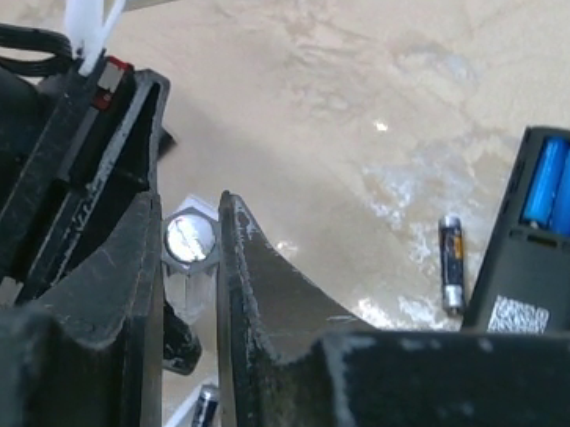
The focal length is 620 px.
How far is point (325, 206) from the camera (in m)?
0.318
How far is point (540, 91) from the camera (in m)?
0.303
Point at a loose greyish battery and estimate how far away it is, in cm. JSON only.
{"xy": [449, 262], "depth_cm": 26.7}
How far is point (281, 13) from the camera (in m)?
0.413
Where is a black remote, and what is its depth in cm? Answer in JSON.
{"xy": [551, 217], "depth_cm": 25.8}
